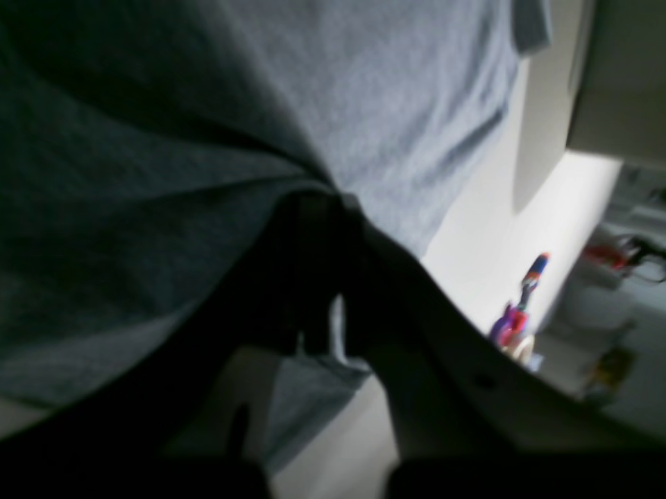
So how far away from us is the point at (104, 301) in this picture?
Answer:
Around 128 millimeters.
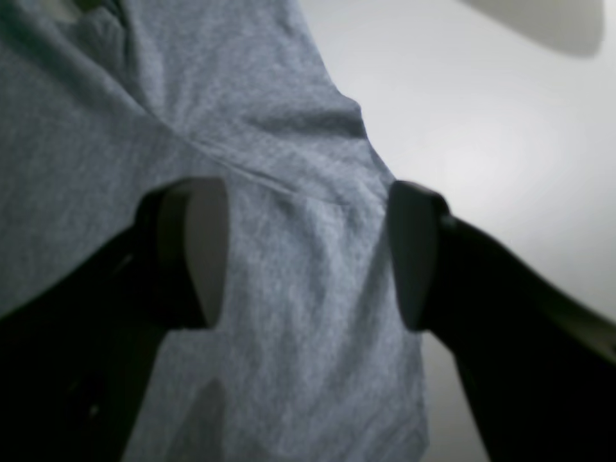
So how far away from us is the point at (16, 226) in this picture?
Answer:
Around 197 millimeters.
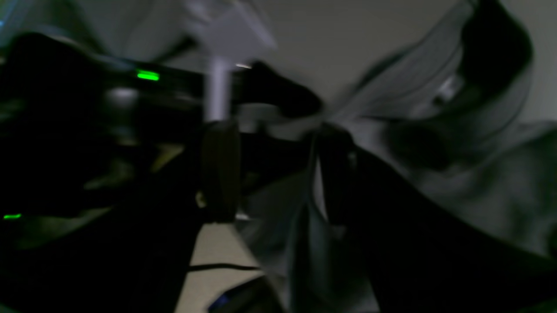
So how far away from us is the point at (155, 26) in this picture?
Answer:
Around 319 millimeters.
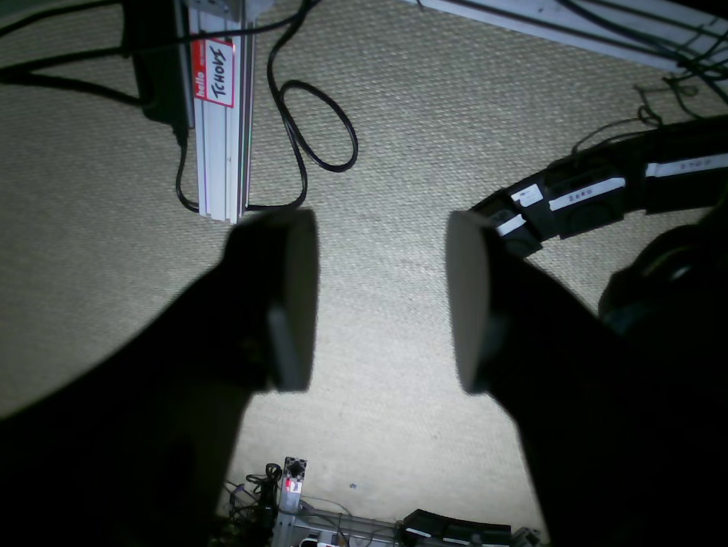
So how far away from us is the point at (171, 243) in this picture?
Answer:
Around 838 millimeters.
